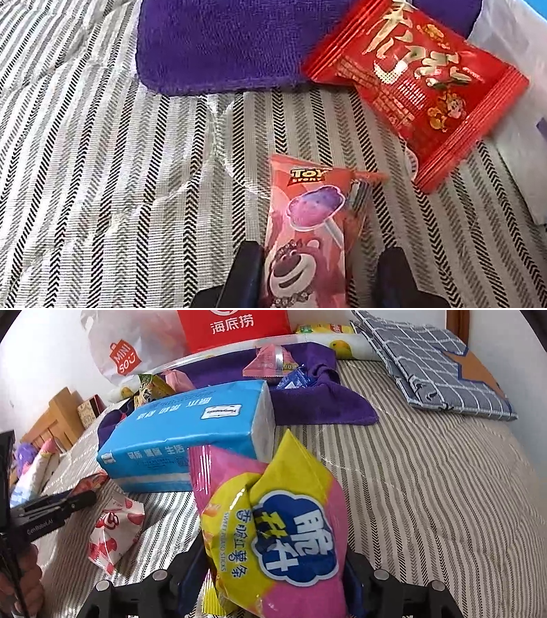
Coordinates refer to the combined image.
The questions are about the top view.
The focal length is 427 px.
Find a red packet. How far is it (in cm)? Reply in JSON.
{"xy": [417, 80], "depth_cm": 14.1}
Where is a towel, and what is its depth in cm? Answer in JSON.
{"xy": [209, 25], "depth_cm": 15.5}
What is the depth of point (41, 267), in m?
0.12
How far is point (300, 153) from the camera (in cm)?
15.6
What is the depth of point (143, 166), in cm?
14.7
